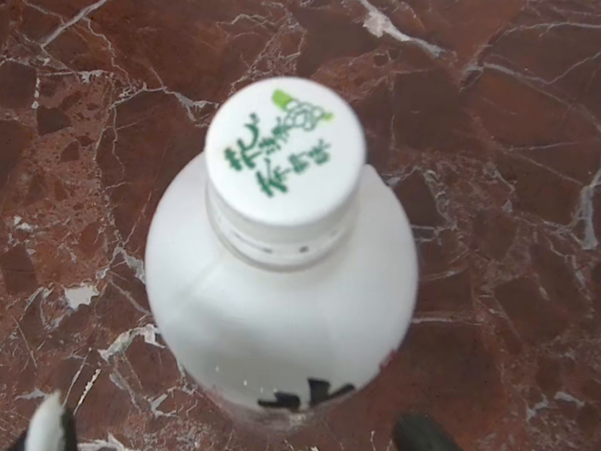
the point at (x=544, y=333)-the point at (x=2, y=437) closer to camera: the point at (x=2, y=437)
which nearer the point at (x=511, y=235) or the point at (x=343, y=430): the point at (x=343, y=430)
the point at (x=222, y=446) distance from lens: 29 centimeters
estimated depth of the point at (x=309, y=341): 12 centimeters
